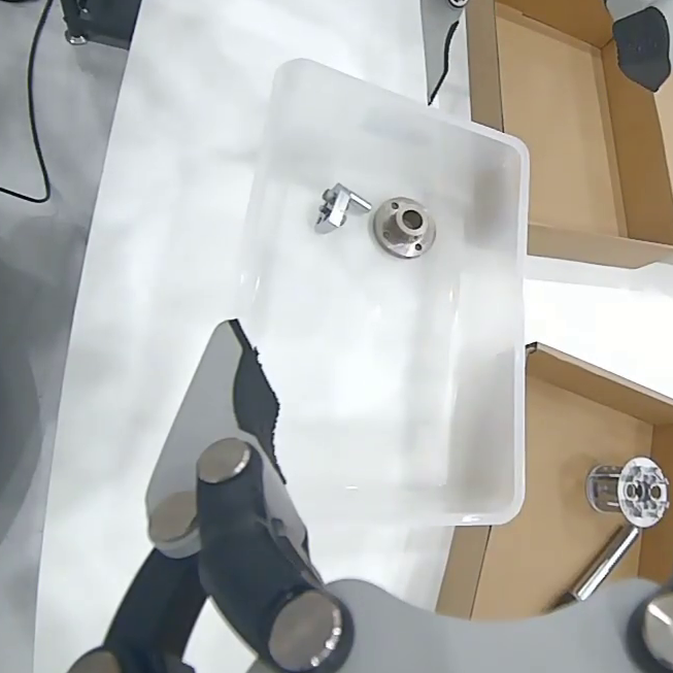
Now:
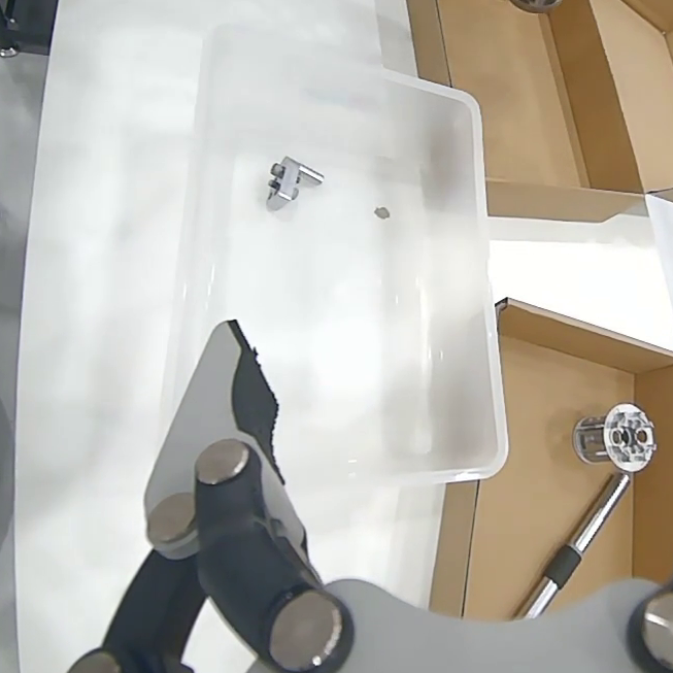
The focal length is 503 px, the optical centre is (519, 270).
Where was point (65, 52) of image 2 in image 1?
[142, 60]
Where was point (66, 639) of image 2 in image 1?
[78, 634]
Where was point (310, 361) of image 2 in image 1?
[340, 384]
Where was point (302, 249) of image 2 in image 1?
[344, 274]
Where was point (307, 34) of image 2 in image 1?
[370, 63]
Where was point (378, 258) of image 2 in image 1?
[415, 288]
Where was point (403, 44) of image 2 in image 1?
[460, 85]
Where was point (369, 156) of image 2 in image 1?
[416, 186]
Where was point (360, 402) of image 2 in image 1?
[383, 430]
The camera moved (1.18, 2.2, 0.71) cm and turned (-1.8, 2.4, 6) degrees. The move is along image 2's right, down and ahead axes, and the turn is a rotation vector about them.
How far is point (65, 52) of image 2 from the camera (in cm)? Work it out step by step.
Match in image 1: (142, 60)
Lens distortion: too large to triangulate
Depth by eye ≈ 33.3 cm
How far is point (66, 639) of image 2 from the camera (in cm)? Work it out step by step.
Match in image 1: (78, 634)
Lens distortion: too large to triangulate
Depth by eye ≈ 25.6 cm
